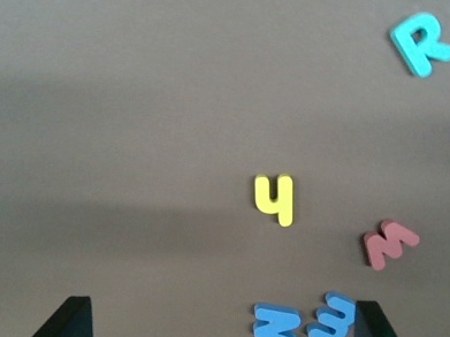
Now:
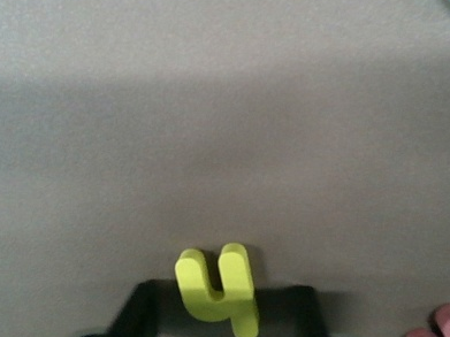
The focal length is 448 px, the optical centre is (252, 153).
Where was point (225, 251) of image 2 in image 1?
[281, 176]
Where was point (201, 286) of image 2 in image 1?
[267, 193]
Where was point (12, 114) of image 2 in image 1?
[181, 90]
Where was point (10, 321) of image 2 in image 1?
[150, 206]
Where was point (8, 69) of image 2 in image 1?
[185, 66]
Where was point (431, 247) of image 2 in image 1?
[383, 187]
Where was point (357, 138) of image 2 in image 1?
[355, 127]
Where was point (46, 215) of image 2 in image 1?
[186, 147]
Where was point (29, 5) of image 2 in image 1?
[204, 36]
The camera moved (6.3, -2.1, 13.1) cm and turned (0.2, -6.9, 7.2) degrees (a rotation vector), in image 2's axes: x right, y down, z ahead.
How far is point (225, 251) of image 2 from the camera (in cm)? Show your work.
Same point in image 1: (281, 176)
Lens distortion: small
Without the rotation = (281, 176) rotated by (-0.2, 6.9, -7.2) degrees = (339, 171)
Disparity in x = 339 − 225 = 114 px
Pixels from centre = 339 − 252 = 87 px
Depth = (focal length × move right − pixels from centre × move ahead) ÷ disparity = (448 × 6.3 − 87 × 13.1) ÷ 114 = (2822.4 − 1139.7) ÷ 114 = 1682.7 ÷ 114 = 14.8 cm
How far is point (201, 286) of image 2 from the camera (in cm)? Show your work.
Same point in image 1: (267, 193)
Lens distortion: small
Without the rotation = (267, 193) rotated by (-0.2, 6.9, -7.2) degrees = (326, 189)
Disparity in x = 326 − 201 = 125 px
Pixels from centre = 326 − 252 = 74 px
Depth = (focal length × move right − pixels from centre × move ahead) ÷ disparity = (448 × 6.3 − 74 × 13.1) ÷ 125 = (2822.4 − 969.4) ÷ 125 = 1853 ÷ 125 = 14.8 cm
